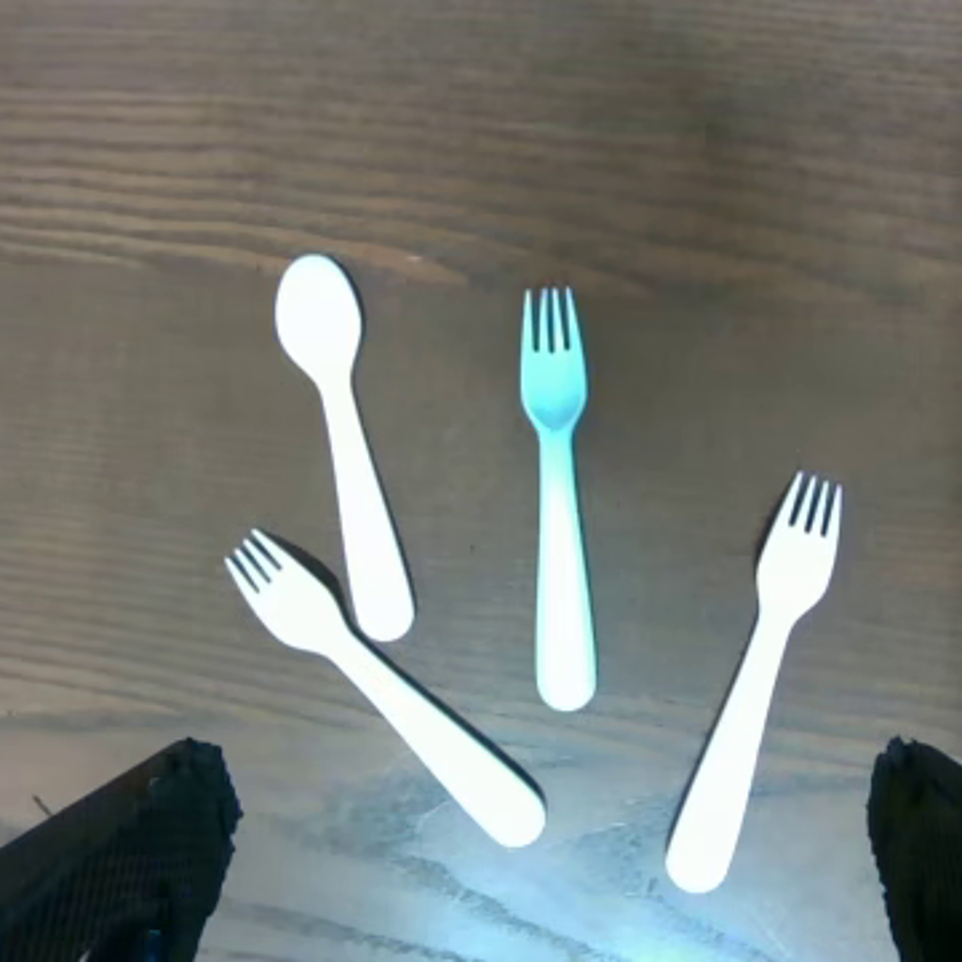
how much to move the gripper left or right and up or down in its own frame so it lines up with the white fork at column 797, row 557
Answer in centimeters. Shift 9.6 centimeters right and 9.5 centimeters down.
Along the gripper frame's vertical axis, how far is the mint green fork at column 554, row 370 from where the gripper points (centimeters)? The gripper should go 3.8 centimeters down.
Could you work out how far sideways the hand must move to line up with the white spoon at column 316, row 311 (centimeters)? For the white spoon at column 316, row 311: 9.2 centimeters left.
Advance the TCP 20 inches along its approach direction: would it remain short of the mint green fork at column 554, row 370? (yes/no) No
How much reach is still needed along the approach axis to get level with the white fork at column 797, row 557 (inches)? That'd be 8.2 inches.
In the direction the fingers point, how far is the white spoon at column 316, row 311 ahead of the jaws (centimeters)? The white spoon at column 316, row 311: 27.7 centimeters.
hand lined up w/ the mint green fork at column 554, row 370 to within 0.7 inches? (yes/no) No
